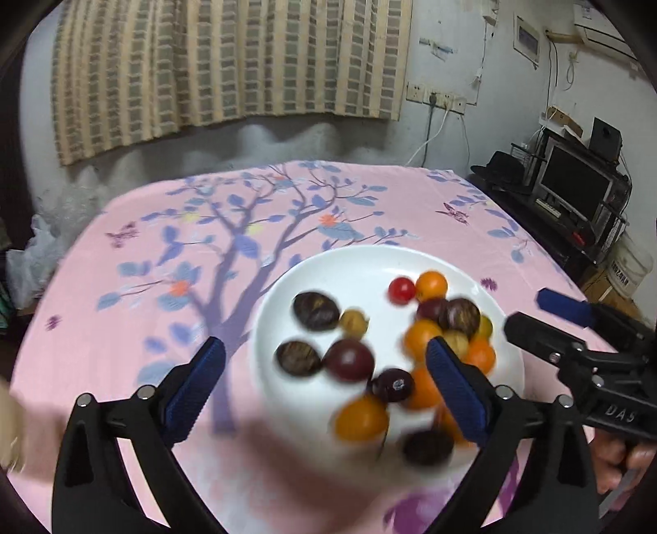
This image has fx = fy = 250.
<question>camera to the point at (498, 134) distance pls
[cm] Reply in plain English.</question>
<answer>The point at (498, 134) lies at roughly 98.9 cm from the camera.</answer>
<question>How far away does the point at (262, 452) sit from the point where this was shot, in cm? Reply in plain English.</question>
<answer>The depth of the point at (262, 452) is 14.9 cm.</answer>
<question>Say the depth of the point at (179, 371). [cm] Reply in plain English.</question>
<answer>The camera sees the point at (179, 371) at a depth of 7.8 cm.</answer>
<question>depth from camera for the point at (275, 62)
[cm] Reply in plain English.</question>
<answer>From the viewpoint of this photo, the point at (275, 62) is 60.5 cm away.</answer>
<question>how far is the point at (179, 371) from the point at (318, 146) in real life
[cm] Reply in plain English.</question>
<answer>distance from the point at (318, 146) to the point at (179, 371) is roughly 101.8 cm</answer>
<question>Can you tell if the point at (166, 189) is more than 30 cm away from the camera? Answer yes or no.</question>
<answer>yes</answer>
